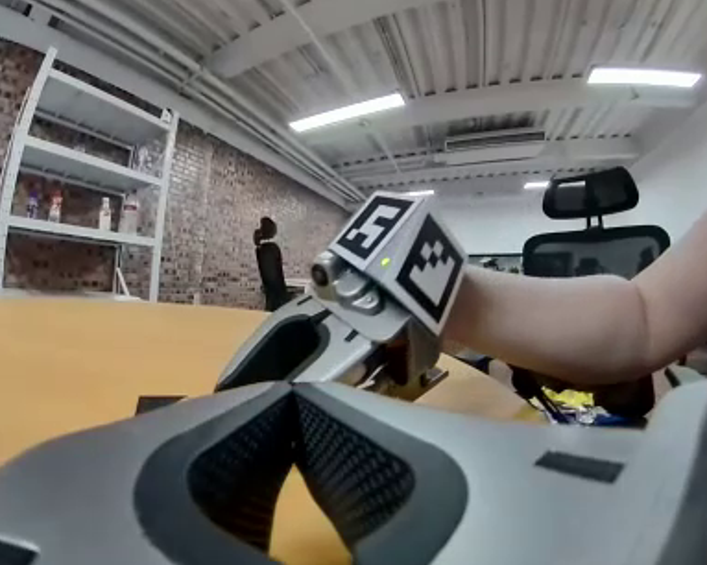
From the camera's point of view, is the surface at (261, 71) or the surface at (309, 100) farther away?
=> surface at (309, 100)
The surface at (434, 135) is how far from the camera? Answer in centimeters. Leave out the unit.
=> 397
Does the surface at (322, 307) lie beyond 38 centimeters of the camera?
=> No.
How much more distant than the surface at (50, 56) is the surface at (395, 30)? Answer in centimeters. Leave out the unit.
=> 133
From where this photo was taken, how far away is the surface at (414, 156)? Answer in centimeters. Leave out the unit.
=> 426
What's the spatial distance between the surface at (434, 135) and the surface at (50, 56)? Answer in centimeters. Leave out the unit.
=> 451
